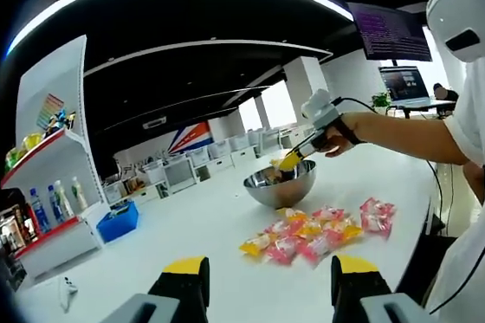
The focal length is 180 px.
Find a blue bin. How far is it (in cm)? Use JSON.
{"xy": [126, 224], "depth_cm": 58.4}
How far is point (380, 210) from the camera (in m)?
0.292
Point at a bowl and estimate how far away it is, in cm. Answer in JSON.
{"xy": [271, 193], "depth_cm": 40.7}
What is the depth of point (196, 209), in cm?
67.4
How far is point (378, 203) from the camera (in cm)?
31.7
